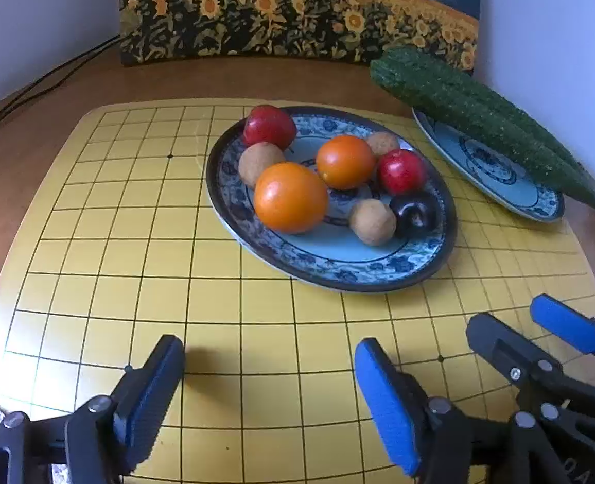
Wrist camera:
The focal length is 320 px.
[request] Under 20 centimetres from the camera, the dark plum at (x=414, y=212)? (yes/no)
[reply] Yes
[request] Is the spot at (x=38, y=152) further away from the camera than the blue-patterned plate at (x=322, y=262)? (yes/no)
[reply] Yes
[request] Less than 10 centimetres between the lens and the spot at (x=365, y=165)? (yes/no)
[reply] No
[request] From this vantage point, how far off is the yellow grid mat at (x=228, y=320) (cm)? No need to be exact. Just the number.
[reply] 13
[request] For this image, determine the depth of the spot at (x=234, y=359). I need it in cm. No need to be exact. Just the number.
[reply] 12
[request] If I'm looking through this camera, how far away is the spot at (x=275, y=436) (cm)? No need to be exact. Just the number.
[reply] 10
[request] Can you tell how far the spot at (x=385, y=314) is from the camera (cm)? No need to be exact. Just the number.
[reply] 15
[request] What's the distance to the spot at (x=367, y=237) from the camera position (cm)? No need to be exact. Just the number.
[reply] 15
